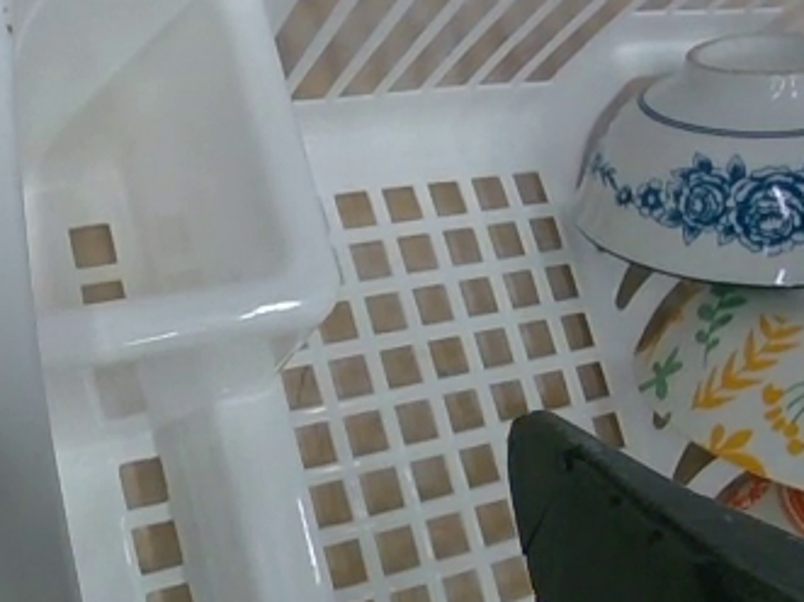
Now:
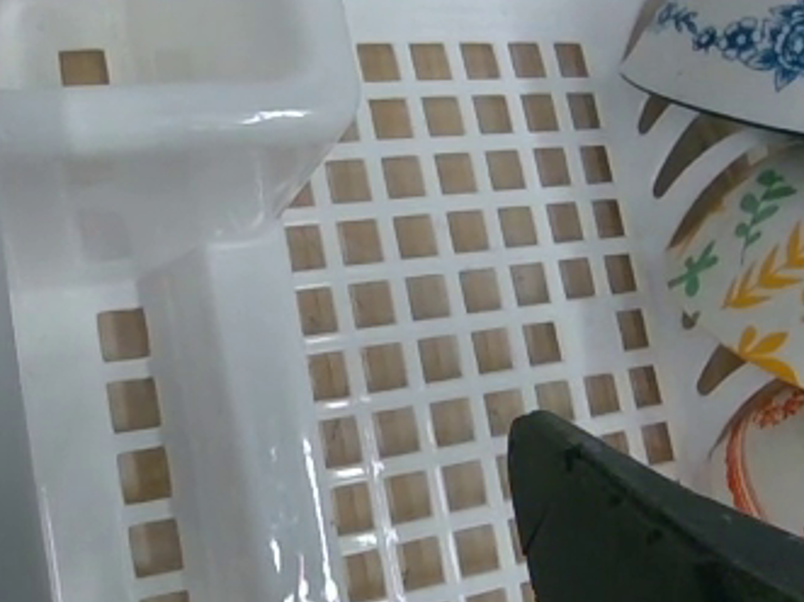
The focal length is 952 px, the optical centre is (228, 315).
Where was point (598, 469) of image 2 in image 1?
on the gripper
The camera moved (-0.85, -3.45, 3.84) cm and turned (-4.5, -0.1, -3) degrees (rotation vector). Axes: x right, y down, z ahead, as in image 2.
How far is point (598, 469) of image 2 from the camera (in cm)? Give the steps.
Same point in image 1: it moves with the camera, so can't triangulate
Estimated depth ≈ 11.4 cm
